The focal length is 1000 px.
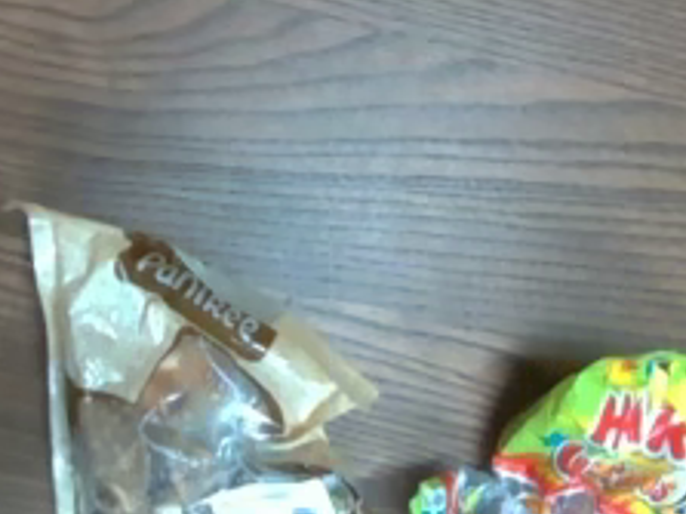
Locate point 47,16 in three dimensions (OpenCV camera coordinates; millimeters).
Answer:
(-126, -102, 411)

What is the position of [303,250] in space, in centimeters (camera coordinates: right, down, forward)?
(-1.8, -0.3, 43.4)

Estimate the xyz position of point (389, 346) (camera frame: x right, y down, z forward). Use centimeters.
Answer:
(1.9, 3.9, 44.3)

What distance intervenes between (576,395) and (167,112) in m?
0.20

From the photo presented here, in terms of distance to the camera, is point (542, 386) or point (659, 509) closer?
point (659, 509)

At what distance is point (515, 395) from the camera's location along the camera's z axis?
455mm

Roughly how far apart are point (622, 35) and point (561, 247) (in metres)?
0.10

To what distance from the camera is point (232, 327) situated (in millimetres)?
407

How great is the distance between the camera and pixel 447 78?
0.45m

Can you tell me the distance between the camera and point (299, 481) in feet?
1.28

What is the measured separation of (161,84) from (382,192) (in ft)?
0.35

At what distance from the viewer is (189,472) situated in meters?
0.39

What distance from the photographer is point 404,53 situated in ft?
1.45

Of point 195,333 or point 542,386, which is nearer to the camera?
point 195,333

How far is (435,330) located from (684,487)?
117 millimetres

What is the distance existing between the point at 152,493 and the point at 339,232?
0.445 ft

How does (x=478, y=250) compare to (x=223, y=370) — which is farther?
(x=478, y=250)

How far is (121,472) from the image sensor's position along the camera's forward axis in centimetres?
39.1

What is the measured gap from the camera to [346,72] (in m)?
0.44

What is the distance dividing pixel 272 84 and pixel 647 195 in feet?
0.58

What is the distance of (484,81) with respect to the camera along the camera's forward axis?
45.0 cm
